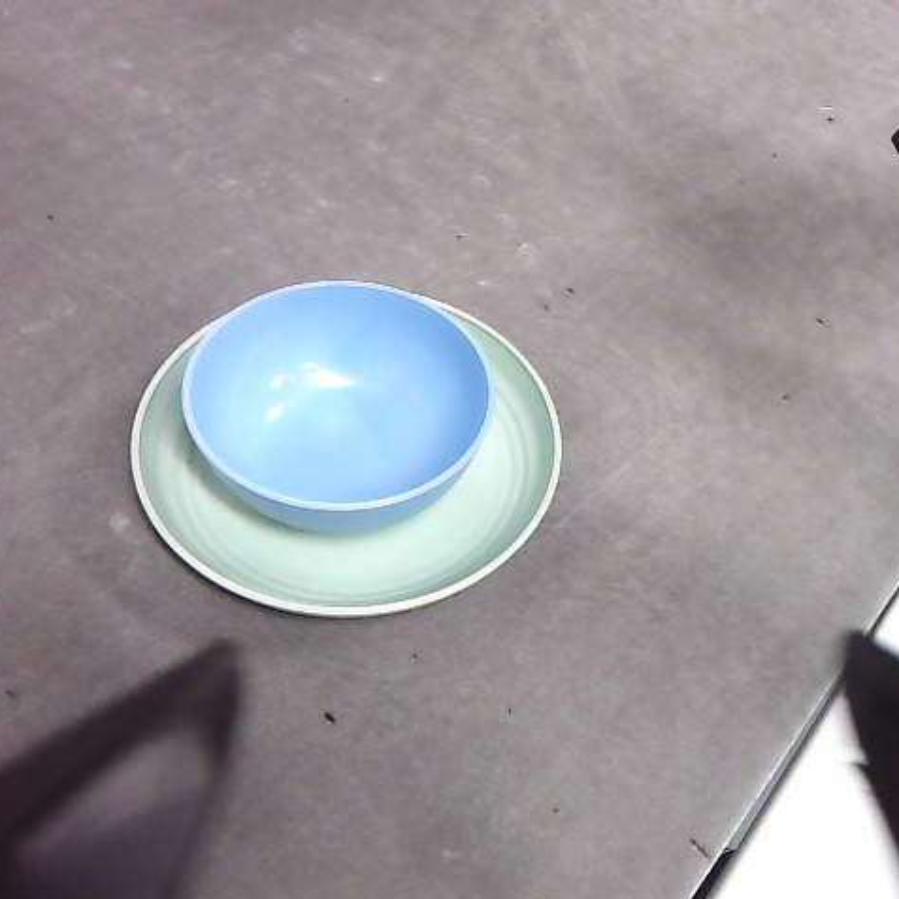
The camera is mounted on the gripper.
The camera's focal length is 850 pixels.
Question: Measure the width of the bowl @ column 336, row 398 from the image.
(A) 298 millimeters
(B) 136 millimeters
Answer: (B) 136 millimeters

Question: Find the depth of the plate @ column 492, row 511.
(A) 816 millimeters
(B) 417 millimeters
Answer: (B) 417 millimeters

